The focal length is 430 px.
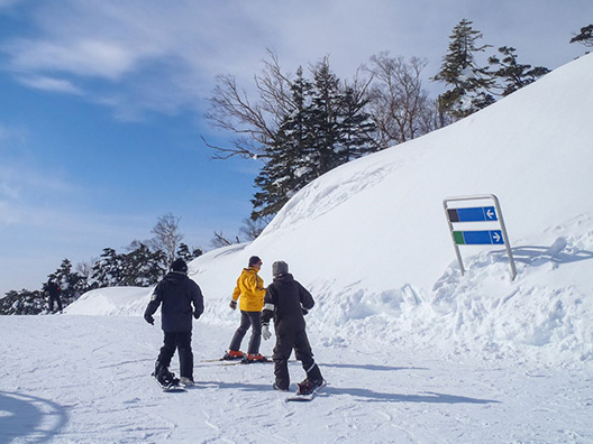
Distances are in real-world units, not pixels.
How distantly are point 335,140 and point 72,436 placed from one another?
30.0 meters

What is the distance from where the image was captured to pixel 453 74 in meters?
34.7

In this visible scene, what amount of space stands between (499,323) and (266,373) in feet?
12.1

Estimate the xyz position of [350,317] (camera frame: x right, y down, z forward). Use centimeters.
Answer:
(114, 202, 899)

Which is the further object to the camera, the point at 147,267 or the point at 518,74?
the point at 147,267

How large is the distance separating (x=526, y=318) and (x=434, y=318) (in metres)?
1.55

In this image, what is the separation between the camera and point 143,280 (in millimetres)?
47408

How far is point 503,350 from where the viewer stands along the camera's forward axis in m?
6.27

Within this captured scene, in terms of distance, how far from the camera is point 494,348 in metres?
6.41

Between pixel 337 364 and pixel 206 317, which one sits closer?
pixel 337 364

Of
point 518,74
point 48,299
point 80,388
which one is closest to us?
point 80,388

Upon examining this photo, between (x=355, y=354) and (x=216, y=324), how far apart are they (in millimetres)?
6113

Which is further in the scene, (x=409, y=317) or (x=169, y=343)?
(x=409, y=317)

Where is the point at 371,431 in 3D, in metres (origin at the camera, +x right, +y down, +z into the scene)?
(0.66, 1.87, 3.82)

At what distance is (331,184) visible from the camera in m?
19.8

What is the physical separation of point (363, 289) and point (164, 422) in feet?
20.2

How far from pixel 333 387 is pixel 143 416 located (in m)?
2.26

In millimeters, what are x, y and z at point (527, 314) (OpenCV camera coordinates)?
(3496, 1404, 6565)

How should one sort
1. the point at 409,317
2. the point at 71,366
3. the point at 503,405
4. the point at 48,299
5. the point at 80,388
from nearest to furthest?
the point at 503,405, the point at 80,388, the point at 71,366, the point at 409,317, the point at 48,299

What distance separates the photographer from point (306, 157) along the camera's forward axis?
102ft

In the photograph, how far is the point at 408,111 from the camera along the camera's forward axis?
39756 millimetres

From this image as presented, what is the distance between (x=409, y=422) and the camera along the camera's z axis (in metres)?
3.99

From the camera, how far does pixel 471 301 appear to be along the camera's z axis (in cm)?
740
